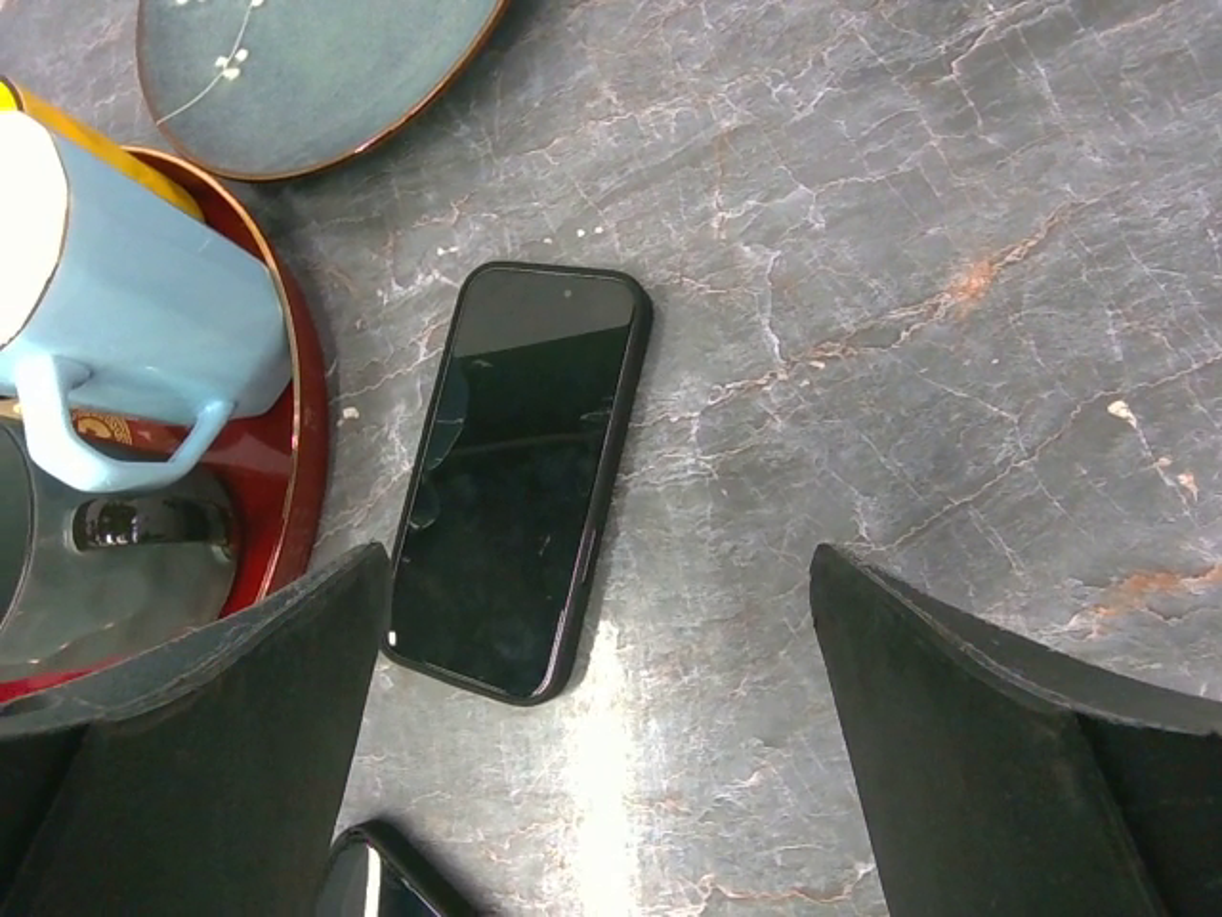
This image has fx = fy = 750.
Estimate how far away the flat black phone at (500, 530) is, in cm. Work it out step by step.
True span ≈ 15.0 cm
Opposite edges: (464, 687), (561, 267)
Span in the image = √((561 - 464)² + (687 - 267)²) = 431 px
Distance from the camera = focal length × true span / span in the image = 750 × 15.0 / 431 = 26.1 cm
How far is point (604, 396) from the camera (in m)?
0.25
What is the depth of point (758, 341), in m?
0.25
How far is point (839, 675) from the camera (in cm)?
13.3
